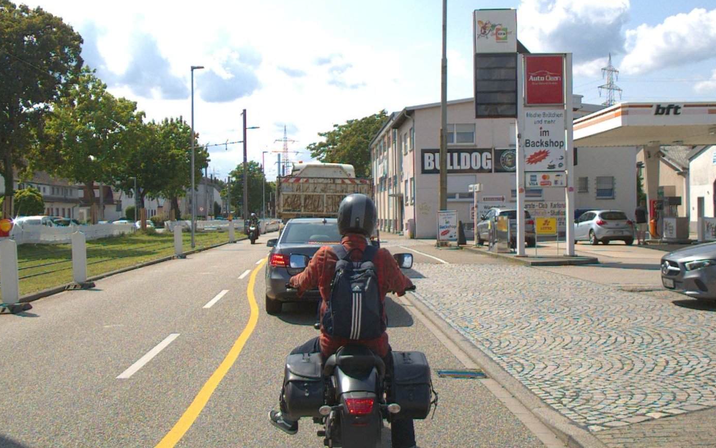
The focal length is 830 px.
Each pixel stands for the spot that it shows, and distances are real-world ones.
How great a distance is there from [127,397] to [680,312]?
8.24 metres

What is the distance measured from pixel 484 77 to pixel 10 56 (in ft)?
79.9

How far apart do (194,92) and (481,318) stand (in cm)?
3176

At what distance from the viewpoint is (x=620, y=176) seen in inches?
2381

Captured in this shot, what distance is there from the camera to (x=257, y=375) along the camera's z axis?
8093mm

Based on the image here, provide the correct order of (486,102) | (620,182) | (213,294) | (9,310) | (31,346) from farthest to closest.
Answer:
(620,182) → (486,102) → (213,294) → (9,310) → (31,346)

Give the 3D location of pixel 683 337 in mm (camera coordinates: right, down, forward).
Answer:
(3788, 1259, 9732)

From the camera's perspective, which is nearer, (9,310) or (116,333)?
(116,333)

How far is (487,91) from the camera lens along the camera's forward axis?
83.9 ft

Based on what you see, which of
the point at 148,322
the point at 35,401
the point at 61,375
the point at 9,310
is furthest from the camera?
the point at 9,310

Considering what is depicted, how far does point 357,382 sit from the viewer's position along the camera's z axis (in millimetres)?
4630

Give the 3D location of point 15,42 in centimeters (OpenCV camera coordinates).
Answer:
(-1595, -805, 3821)

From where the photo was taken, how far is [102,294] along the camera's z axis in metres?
16.7

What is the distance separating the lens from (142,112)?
5912 cm

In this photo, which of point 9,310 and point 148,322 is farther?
point 9,310

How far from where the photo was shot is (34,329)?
38.7ft

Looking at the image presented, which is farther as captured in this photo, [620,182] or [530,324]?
[620,182]

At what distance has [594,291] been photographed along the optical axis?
15490 mm

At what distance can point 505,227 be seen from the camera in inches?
1258

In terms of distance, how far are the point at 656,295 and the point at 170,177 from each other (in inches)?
2552

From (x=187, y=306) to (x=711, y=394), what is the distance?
9218 mm

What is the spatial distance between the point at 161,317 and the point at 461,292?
6.21 meters

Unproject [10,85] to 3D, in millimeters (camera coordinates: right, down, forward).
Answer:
(-15923, -6053, 37557)
